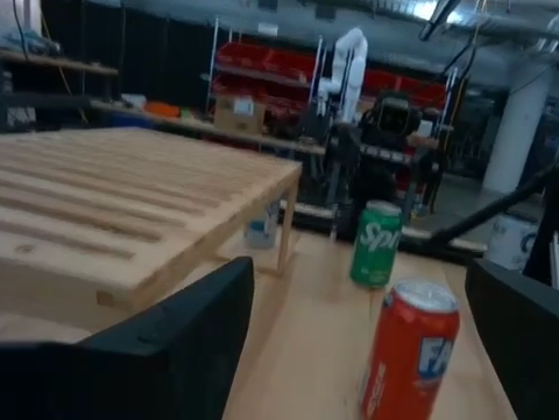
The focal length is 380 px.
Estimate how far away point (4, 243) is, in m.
0.164
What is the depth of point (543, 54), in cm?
447.6
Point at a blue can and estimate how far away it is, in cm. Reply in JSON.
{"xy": [261, 228], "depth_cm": 64.4}
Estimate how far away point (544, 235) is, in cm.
74.4
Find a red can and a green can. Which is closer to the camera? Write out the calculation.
Red can: at (419, 315), depth ~ 28.7 cm
Green can: at (377, 235), depth ~ 55.2 cm
Compare the depths: 28.7 < 55.2
Closer: red can
